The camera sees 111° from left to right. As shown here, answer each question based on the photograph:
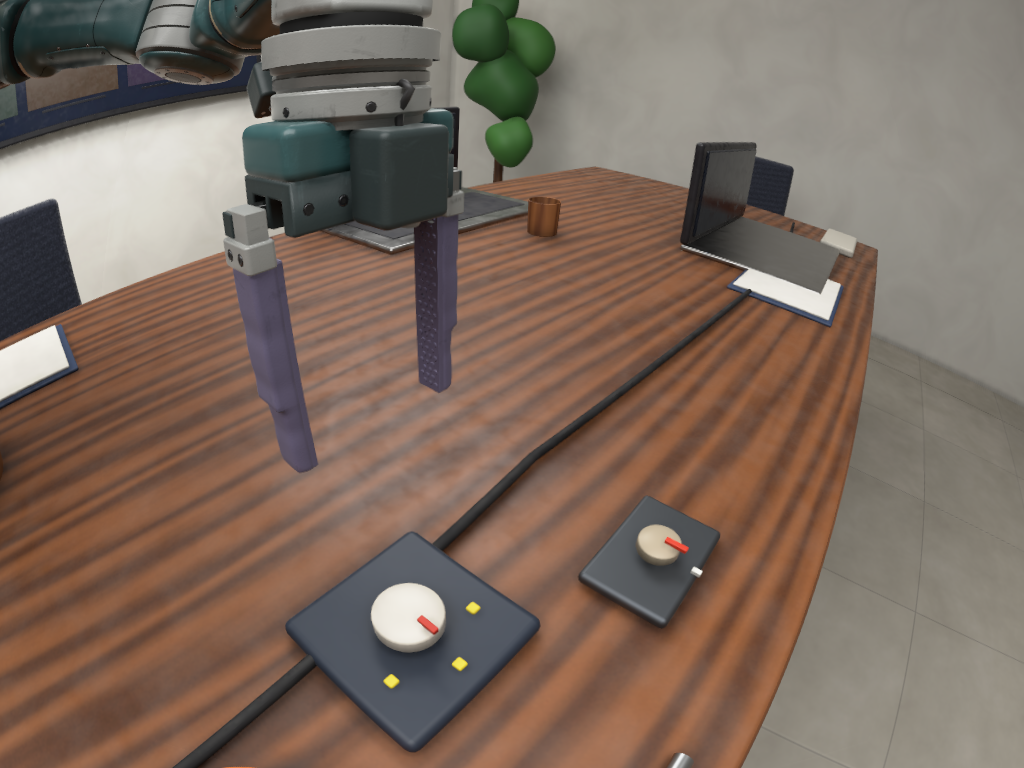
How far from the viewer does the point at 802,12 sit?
2.261 meters

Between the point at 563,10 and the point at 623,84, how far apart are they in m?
0.770

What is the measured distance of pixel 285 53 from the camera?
142mm

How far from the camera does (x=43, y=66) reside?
9.74 inches

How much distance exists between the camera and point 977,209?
2091 millimetres

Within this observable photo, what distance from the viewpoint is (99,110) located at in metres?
1.990

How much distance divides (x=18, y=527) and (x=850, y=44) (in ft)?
12.419

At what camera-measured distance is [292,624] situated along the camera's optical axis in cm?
38.2

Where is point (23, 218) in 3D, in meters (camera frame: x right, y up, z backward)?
(-1.550, 0.525, -1.102)

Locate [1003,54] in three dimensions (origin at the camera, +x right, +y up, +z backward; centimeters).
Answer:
(272.9, 182.9, -158.1)

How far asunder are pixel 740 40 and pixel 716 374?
2.989 metres

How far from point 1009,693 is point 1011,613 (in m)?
0.354

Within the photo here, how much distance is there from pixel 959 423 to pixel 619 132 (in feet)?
9.439

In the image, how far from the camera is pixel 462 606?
41.7cm

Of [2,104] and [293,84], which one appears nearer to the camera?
[293,84]

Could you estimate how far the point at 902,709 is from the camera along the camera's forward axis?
3.028 ft

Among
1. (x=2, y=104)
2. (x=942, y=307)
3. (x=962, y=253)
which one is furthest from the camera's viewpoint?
(x=942, y=307)

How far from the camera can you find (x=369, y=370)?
74.9cm

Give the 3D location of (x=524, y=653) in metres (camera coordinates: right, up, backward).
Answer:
(0.010, -0.224, -0.400)

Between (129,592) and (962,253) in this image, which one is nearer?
(129,592)

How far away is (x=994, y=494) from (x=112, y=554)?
282.7 centimetres

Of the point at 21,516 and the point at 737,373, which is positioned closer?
the point at 21,516

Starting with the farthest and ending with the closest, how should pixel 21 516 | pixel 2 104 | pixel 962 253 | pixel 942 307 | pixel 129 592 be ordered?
pixel 942 307 > pixel 962 253 > pixel 2 104 > pixel 21 516 > pixel 129 592
